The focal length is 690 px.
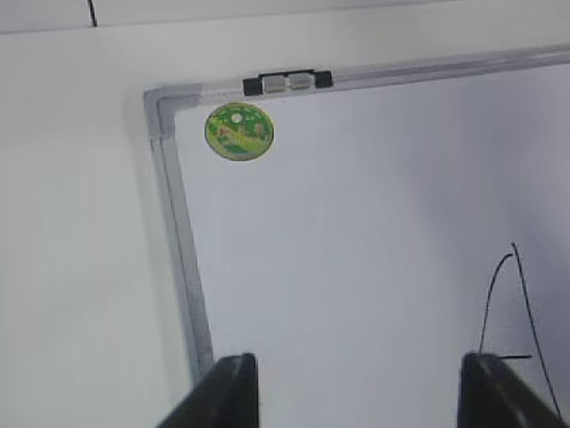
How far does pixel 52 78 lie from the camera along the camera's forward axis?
1.924 feet

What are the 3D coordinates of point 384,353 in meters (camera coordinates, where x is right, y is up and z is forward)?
(0.073, -0.102, 0.502)

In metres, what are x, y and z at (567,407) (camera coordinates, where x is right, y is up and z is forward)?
(0.208, -0.142, 0.495)

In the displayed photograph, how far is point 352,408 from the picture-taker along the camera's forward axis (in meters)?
0.482

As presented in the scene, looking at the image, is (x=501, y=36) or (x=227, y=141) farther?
(x=501, y=36)

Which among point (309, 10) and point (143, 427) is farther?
point (309, 10)

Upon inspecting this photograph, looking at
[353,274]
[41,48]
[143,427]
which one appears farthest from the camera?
[41,48]

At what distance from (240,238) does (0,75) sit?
236 mm

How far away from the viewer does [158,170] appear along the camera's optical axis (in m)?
0.554

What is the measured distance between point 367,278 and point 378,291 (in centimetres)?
1.3

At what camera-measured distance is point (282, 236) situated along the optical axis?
53.7 cm

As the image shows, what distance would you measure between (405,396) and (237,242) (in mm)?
169

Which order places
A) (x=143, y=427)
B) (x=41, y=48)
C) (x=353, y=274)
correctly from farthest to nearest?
(x=41, y=48) → (x=353, y=274) → (x=143, y=427)

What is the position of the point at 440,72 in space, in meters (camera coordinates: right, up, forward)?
(0.142, 0.129, 0.625)

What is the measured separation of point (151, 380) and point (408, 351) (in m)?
0.182

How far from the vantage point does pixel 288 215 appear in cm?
54.7

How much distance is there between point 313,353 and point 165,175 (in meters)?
0.181

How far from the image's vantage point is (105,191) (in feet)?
1.786

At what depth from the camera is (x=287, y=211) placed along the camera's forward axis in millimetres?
548

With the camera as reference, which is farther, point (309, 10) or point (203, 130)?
point (309, 10)

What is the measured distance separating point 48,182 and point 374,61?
0.295 meters

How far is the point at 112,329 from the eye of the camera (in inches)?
19.50

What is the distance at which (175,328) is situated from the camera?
1.639ft
